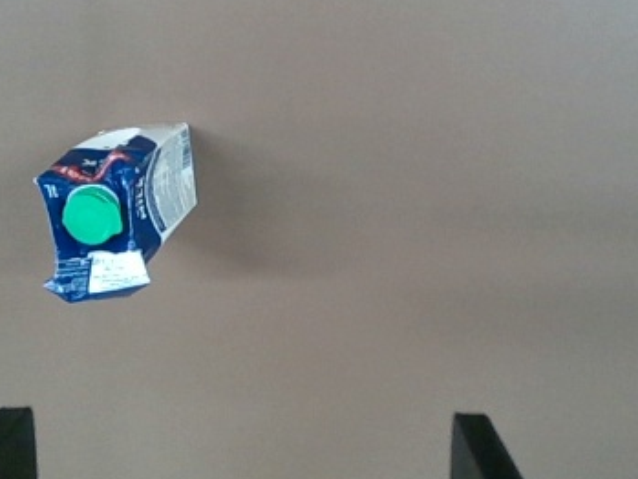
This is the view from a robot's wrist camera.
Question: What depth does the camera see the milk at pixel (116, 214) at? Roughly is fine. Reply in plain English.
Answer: The camera is separated from the milk at pixel (116, 214) by 15 inches.

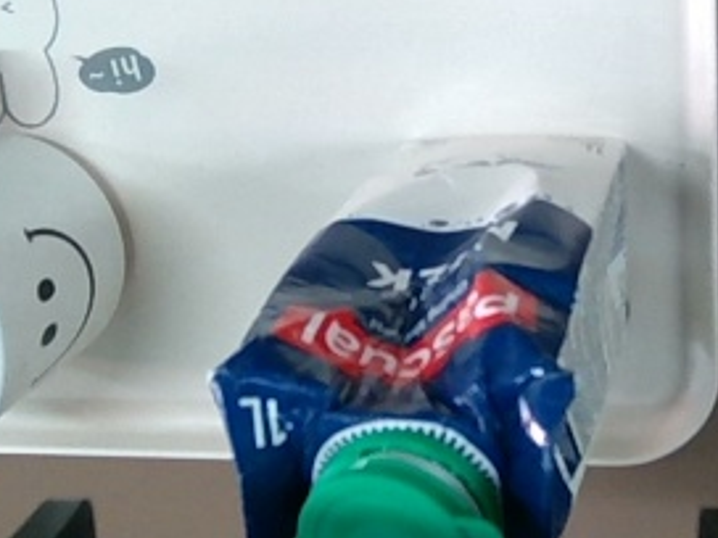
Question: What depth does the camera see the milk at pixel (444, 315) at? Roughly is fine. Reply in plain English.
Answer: The camera is separated from the milk at pixel (444, 315) by 7 inches.

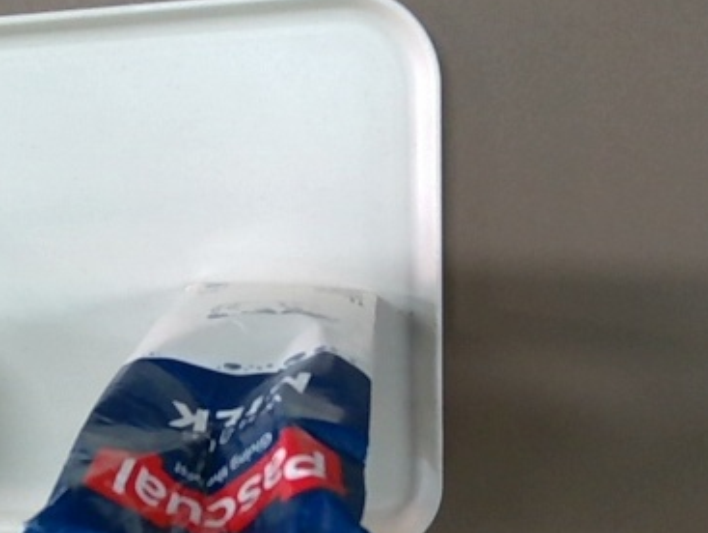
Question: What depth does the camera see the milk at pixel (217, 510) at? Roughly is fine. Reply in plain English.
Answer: The camera is separated from the milk at pixel (217, 510) by 5 inches.

